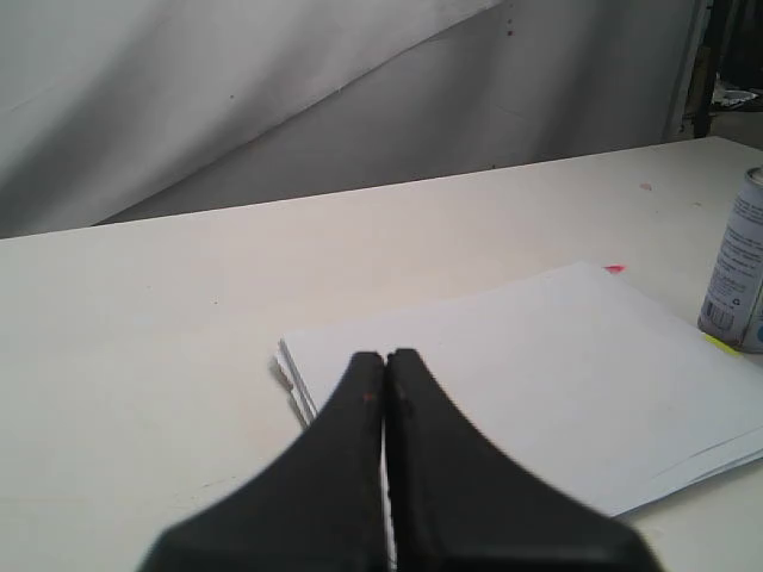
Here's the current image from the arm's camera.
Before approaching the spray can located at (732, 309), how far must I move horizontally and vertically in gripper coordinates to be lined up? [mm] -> 270 mm right, 124 mm down.
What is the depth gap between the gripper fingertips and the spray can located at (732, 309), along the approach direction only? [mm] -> 313 mm.
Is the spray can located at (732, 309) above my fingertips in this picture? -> Yes.
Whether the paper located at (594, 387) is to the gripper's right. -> Yes.
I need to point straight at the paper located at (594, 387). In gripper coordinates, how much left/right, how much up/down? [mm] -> 149 mm right, 158 mm down.
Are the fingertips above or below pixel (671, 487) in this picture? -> Above.
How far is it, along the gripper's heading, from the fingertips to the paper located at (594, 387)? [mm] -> 256 mm.
